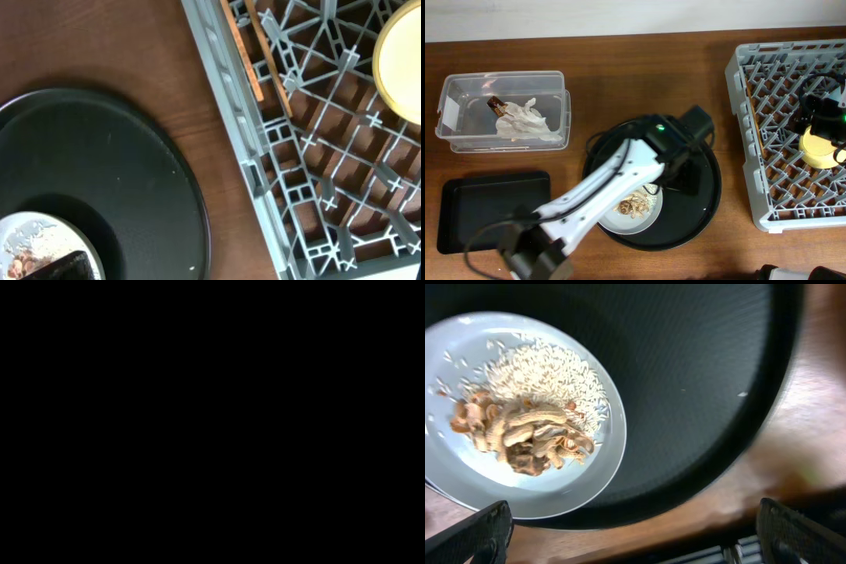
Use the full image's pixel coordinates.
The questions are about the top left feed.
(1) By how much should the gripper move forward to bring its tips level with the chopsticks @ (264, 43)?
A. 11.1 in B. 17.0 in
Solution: A
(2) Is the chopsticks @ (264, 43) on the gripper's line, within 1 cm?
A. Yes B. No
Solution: B
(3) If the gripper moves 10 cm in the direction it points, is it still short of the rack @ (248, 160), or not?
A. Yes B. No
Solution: A
